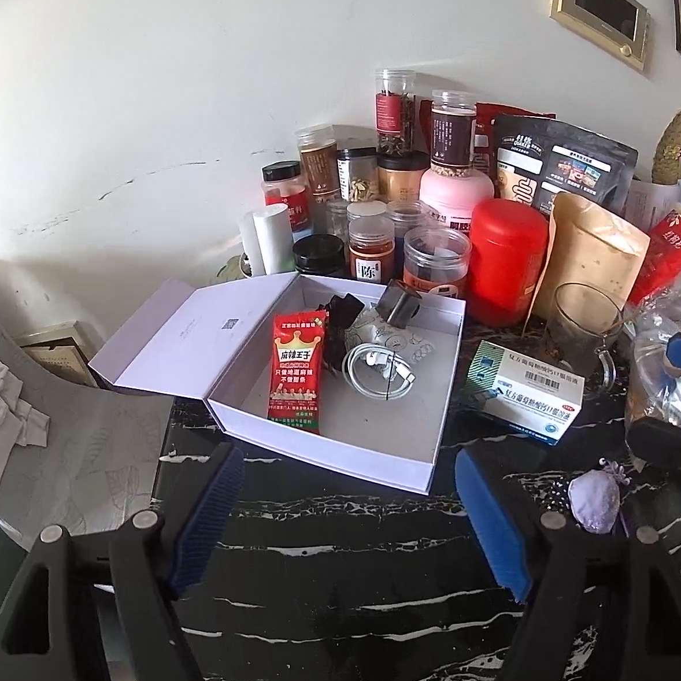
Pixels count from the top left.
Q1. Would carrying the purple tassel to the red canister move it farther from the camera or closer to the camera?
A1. Farther.

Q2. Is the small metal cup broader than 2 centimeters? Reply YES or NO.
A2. YES.

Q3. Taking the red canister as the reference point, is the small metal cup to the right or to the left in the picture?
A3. Left.

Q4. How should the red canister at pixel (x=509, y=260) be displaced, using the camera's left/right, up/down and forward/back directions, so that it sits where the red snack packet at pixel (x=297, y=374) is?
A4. 27.1 centimeters left, 14.8 centimeters down and 2.3 centimeters back.

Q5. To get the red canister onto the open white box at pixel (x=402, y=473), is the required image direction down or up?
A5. Down.

